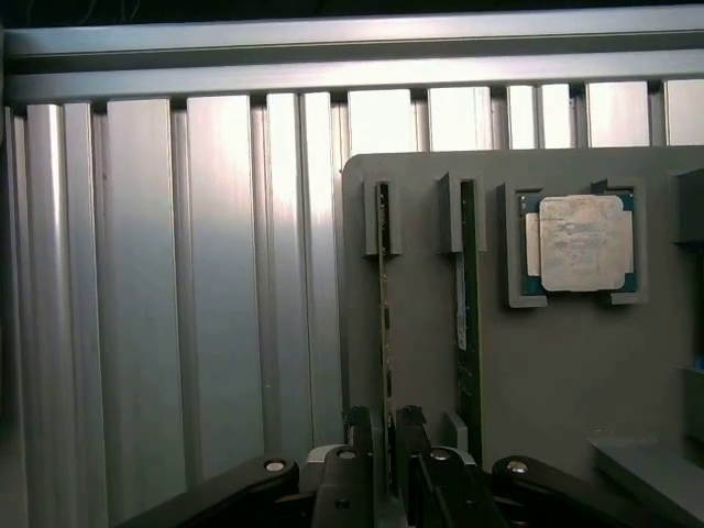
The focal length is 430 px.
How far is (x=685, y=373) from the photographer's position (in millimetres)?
206

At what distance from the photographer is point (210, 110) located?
21.5 centimetres

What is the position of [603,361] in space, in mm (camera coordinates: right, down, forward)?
(122, 44, 207)

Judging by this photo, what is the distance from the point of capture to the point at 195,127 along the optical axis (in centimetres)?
21.5

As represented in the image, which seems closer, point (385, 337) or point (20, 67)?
point (385, 337)

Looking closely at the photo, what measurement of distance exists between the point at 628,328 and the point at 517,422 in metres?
0.07

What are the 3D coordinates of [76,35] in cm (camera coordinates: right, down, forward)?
(-13.6, -11.6, 21.2)

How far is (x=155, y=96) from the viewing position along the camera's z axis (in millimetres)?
215

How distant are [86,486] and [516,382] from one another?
0.714 ft

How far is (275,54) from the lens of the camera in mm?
215

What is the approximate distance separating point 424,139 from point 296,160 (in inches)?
2.55

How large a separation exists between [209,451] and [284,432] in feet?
0.12

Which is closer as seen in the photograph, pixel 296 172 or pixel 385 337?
pixel 385 337

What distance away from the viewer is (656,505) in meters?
0.17

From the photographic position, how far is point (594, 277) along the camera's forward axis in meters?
0.19

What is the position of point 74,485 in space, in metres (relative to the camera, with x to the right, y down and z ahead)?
(-0.137, 0.107, 0.213)

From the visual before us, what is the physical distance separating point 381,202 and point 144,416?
0.15m

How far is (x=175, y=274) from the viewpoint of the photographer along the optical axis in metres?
0.21

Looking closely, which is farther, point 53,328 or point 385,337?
point 53,328

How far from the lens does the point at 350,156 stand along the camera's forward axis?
0.706 feet

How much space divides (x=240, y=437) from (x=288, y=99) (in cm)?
16.9
